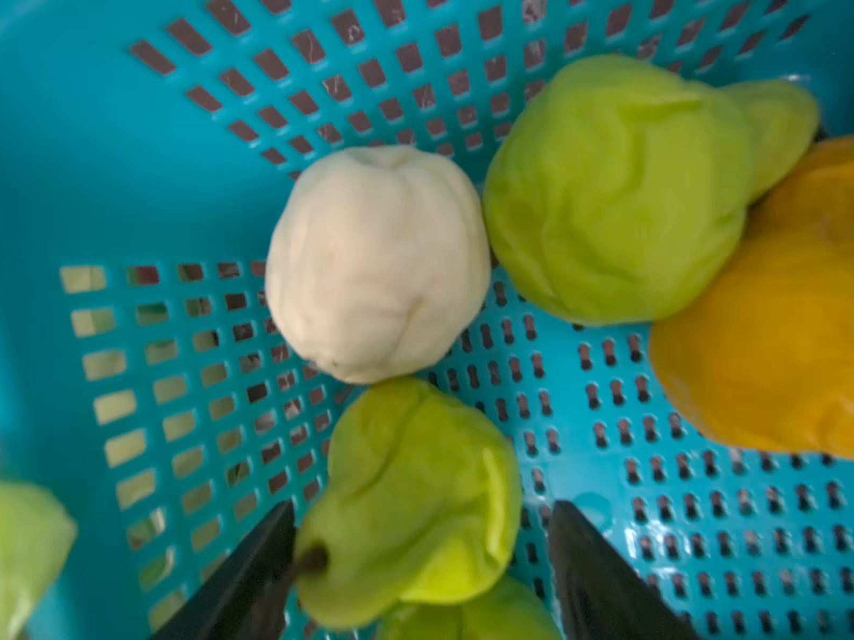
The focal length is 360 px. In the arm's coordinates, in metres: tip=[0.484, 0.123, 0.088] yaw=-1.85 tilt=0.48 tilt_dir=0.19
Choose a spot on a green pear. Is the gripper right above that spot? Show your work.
Green pear: at (409, 476)
Going straight down, the gripper lands at: (422, 520)
Error right in the picture ≈ -0.005 m
Error up in the picture ≈ 0.009 m
Picture right, in the arm's axes = (cos(yaw), sin(yaw)) = (cos(-1.85), sin(-1.85)) = (-0.276, -0.961)
Picture up, in the arm's axes = (-sin(yaw), cos(yaw)) = (0.961, -0.276)
Move = error right · picture right + error up · picture up = -0.005 · (-0.276, -0.961) + 0.009 · (0.961, -0.276) = (0.010, 0.002) m
Target = tip + move = (0.484, 0.123) + (0.010, 0.002) = (0.494, 0.125) m
Length of the move = √(0.010² + 0.002²) = 0.010 m
Lined up (within 0.02 m)? 0.010 < 0.02, so yes
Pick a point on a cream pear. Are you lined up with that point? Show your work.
Cream pear: at (377, 265)
Going straight down, the gripper lands at: (422, 520)
Error right in the picture ≈ -0.012 m
Error up in the picture ≈ 0.062 m
Picture right, in the arm's axes = (cos(yaw), sin(yaw)) = (cos(-1.85), sin(-1.85)) = (-0.276, -0.961)
Picture up, in the arm's axes = (-sin(yaw), cos(yaw)) = (0.961, -0.276)
Move = error right · picture right + error up · picture up = -0.012 · (-0.276, -0.961) + 0.062 · (0.961, -0.276) = (0.063, -0.006) m
Target = tip + move = (0.484, 0.123) + (0.063, -0.006) = (0.547, 0.117) m
Length of the move = √(0.063² + (-0.006)²) = 0.063 m
Lined up (within 0.02 m)? 0.063 ≥ 0.02, so no
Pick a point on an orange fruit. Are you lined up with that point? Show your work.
Orange fruit: at (815, 310)
Going straight down, the gripper lands at: (422, 520)
Error right in the picture ≈ 0.085 m
Error up in the picture ≈ 0.053 m
Picture right, in the arm's axes = (cos(yaw), sin(yaw)) = (cos(-1.85), sin(-1.85)) = (-0.276, -0.961)
Picture up, in the arm's axes = (-sin(yaw), cos(yaw)) = (0.961, -0.276)
Move = error right · picture right + error up · picture up = 0.085 · (-0.276, -0.961) + 0.053 · (0.961, -0.276) = (0.027, -0.096) m
Target = tip + move = (0.484, 0.123) + (0.027, -0.096) = (0.511, 0.027) m
Length of the move = √(0.027² + (-0.096)²) = 0.100 m
Lined up (within 0.02 m)? 0.100 ≥ 0.02, so no
